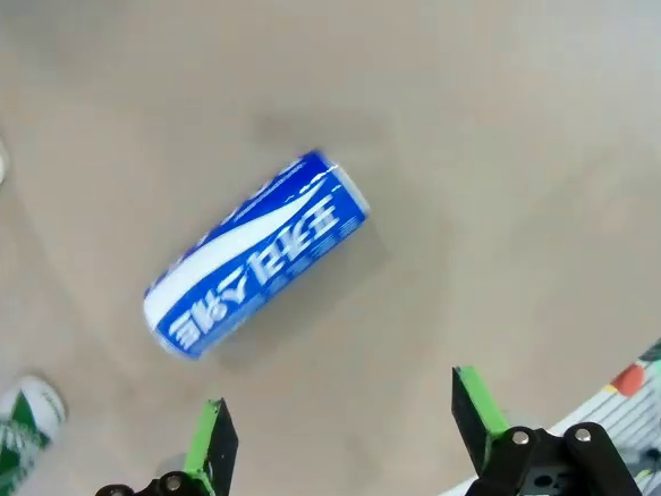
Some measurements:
<question>What is the depth value of the blue can located at (255, 255), in centimeters? No need to be exact.</question>
<answer>21</answer>
<question>The point at (57, 479) or the point at (203, 82): which one is farther away from the camera?</question>
<answer>point at (57, 479)</answer>
<question>Which object, the point at (323, 400) or the point at (399, 39), has more distance to the camera?</question>
<answer>point at (323, 400)</answer>
